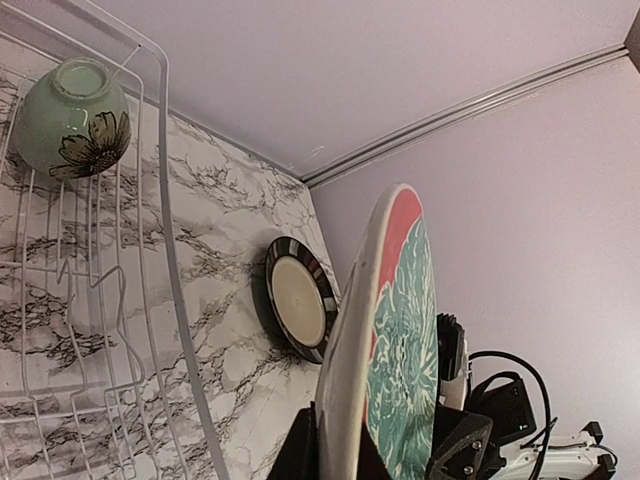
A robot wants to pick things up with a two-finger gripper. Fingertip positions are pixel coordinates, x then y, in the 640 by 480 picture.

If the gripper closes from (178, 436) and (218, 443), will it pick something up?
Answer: No

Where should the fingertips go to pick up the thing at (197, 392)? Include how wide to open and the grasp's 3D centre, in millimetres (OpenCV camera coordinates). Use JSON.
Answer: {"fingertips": [[186, 415], [209, 412]], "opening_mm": 32, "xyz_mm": [-132, 173, 303]}

